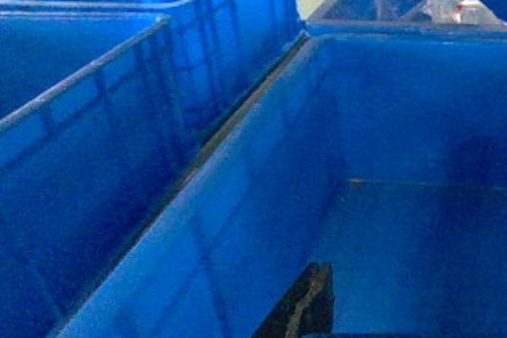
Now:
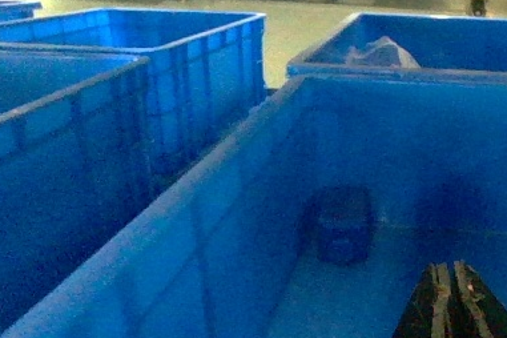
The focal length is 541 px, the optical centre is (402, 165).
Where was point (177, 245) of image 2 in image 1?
[181, 262]
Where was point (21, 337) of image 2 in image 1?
out of view
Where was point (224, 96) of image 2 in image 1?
[255, 38]
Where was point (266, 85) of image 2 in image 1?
[301, 17]
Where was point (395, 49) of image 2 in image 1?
out of view
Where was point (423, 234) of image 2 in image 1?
[448, 193]
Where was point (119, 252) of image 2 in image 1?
[119, 286]
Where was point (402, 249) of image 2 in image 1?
[425, 210]
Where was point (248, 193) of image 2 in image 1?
[259, 182]
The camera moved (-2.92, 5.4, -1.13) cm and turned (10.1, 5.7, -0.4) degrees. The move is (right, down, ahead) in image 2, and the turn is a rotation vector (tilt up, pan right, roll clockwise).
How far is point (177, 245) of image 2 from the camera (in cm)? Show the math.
In image 1: (181, 262)
Lens distortion: small
With the camera's turn undone = (181, 262) rotated by (-10.1, -5.7, 0.4) degrees = (101, 370)
Disparity in y = 370 - 245 = 125 px
Pixels from centre = 370 - 165 = 205 px
Depth = (focal length · move down - pixels from centre · move ahead) / disparity = (541 · 5.4 - 205 · (-1.13)) / 125 = (2921.4 - (-231.65)) / 125 = 3153.05 / 125 = 25.2 cm
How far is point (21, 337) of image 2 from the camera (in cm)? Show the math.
In image 1: out of view, so can't triangulate
Depth by eye ≈ 16.5 cm
